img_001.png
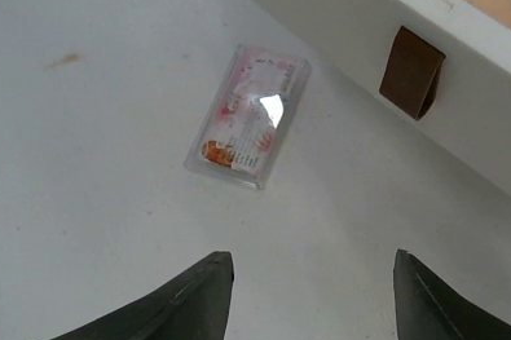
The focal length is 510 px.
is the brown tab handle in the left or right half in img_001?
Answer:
right
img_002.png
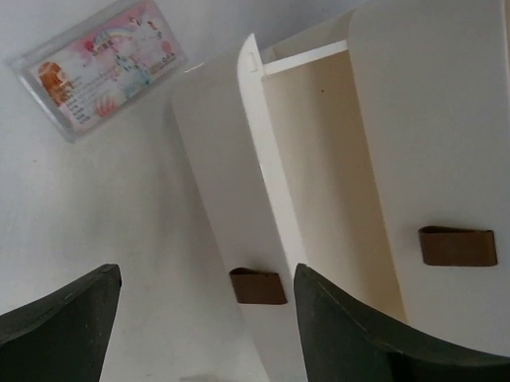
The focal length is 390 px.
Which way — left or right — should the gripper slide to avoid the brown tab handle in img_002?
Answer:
left
